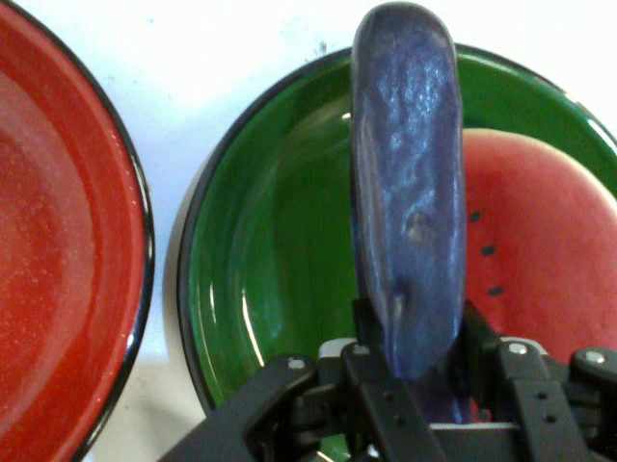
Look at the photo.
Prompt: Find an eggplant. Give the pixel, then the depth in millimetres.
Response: [409, 192], 165mm

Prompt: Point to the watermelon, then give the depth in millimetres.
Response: [524, 261], 245mm

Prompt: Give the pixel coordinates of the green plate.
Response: [260, 250]

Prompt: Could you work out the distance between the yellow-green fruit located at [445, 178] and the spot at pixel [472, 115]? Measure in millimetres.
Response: No yellow-green fruit in this image

